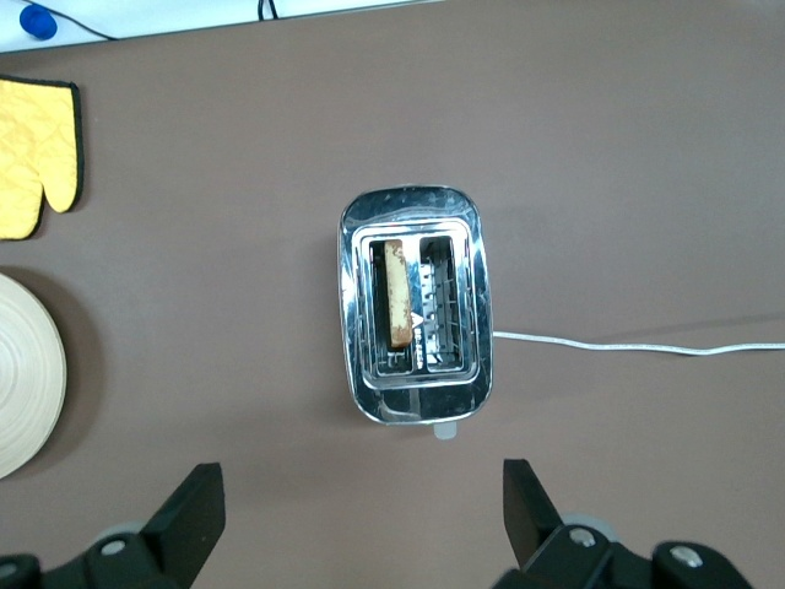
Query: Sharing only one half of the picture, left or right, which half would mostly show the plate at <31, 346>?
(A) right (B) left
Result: (B) left
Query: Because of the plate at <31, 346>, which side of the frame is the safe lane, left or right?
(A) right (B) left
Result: (A) right
